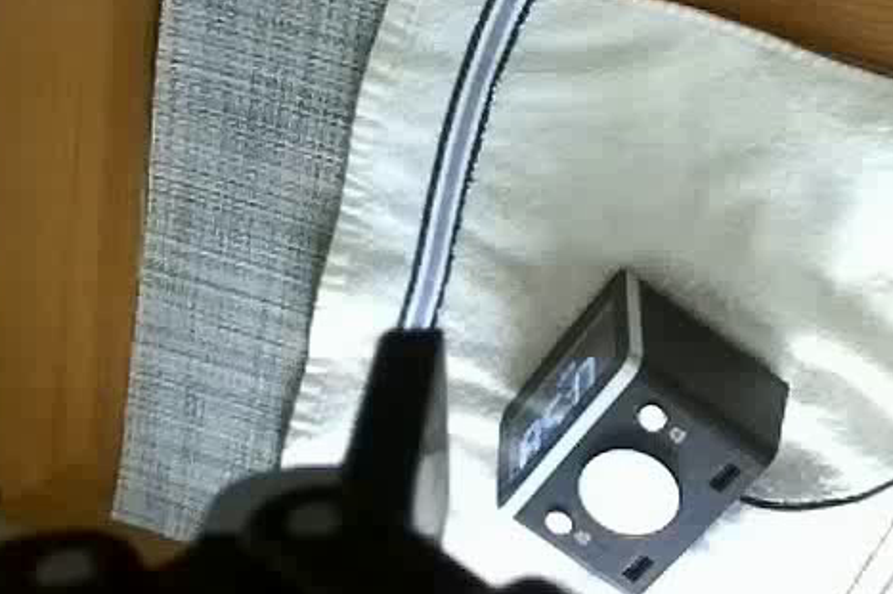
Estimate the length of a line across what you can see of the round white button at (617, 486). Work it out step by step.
Physical span: about 3.8 cm
Endpoints: (584, 470), (673, 514)
Apparent span = sqrt((673 - 584)^2 + (514 - 470)^2) = 99 px
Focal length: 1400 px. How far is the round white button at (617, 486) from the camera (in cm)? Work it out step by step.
Depth = focal length * physical span / apparent span = 1400 * 3.8 / 99 = 53.7 cm
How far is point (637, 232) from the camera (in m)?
0.57
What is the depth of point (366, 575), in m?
0.11
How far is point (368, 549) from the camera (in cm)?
11.1
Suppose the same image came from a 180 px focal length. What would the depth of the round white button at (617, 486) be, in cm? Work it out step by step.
Depth = focal length * physical span / apparent span = 180 * 3.8 / 99 = 6.9 cm
